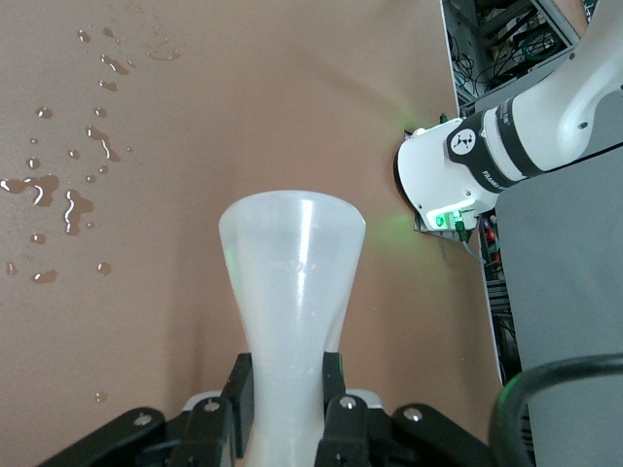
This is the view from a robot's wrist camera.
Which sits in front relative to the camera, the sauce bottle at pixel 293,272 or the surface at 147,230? The sauce bottle at pixel 293,272
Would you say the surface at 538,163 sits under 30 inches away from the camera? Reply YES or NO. YES
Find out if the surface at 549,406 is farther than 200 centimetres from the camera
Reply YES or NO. NO
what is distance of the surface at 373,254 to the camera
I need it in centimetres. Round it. ~53 centimetres
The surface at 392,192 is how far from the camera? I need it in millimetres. ~595 millimetres
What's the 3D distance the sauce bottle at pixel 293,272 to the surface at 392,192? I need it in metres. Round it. ~0.47 metres
